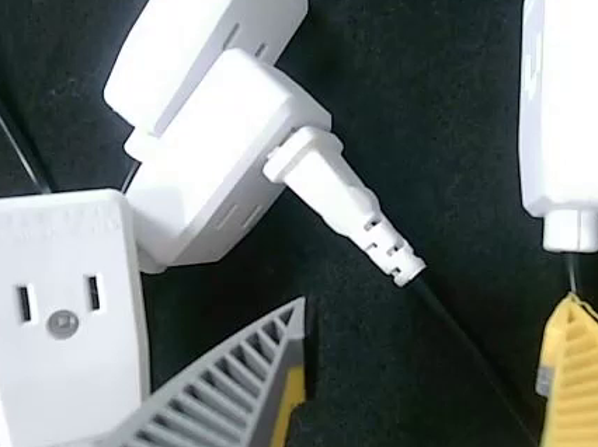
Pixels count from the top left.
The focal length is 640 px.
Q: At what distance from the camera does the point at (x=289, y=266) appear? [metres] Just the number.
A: 0.155
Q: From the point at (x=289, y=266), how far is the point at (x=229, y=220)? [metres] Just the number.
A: 0.020
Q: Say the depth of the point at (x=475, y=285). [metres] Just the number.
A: 0.137
